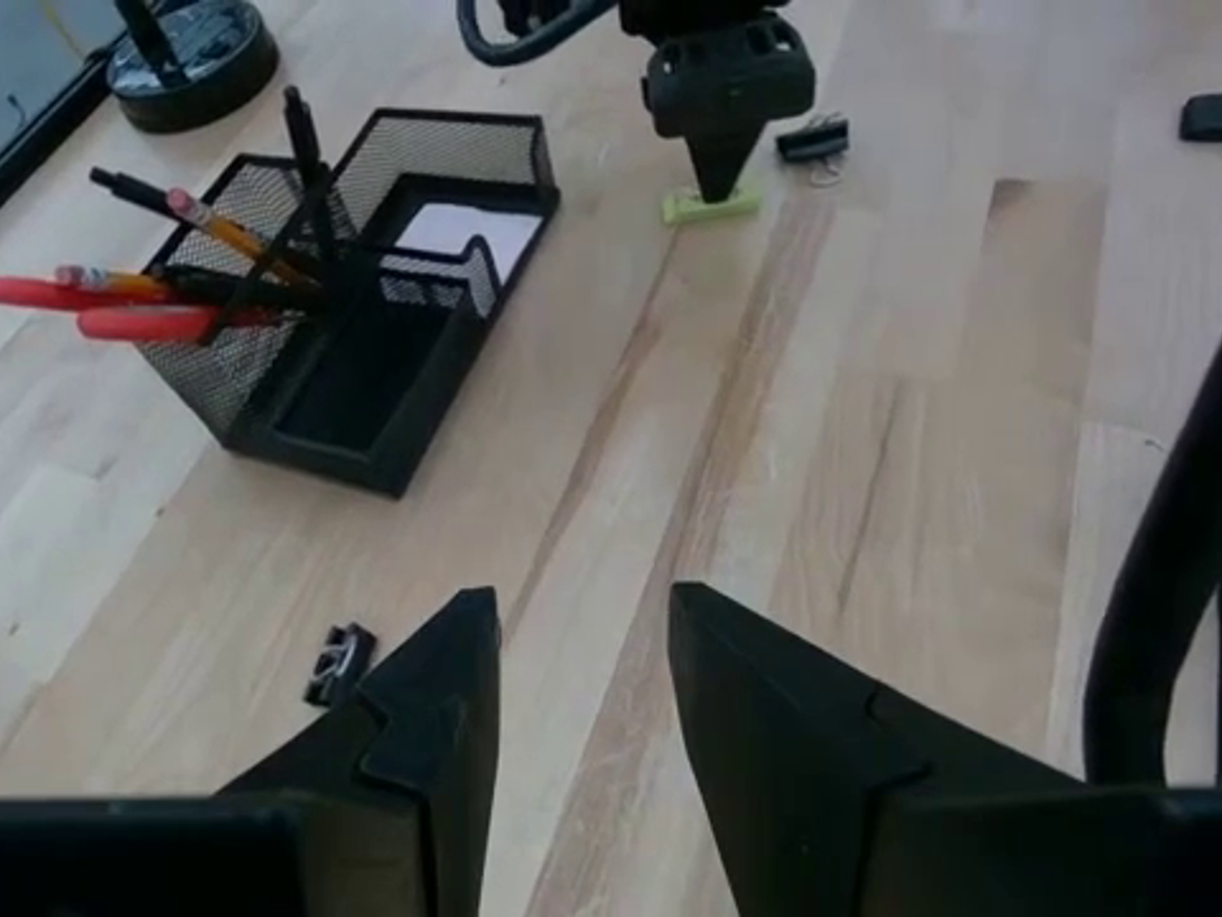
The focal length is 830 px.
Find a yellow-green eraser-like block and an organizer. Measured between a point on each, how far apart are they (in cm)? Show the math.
Yellow-green eraser-like block: pixel (688, 212), depth: about 43.4 cm
Organizer: pixel (322, 396), depth: about 40.4 cm
Gap in the image plane: about 21.1 cm
Depth gap = 43.4 - 40.4 = 3.0 cm
Straight-line distance = sqrt(gap in the image plane^2 + depth gap^2) = sqrt(21.1^2 + 3.0^2) = 21.3 cm
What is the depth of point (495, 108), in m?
0.525
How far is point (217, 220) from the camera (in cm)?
29.8
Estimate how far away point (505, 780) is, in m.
0.298
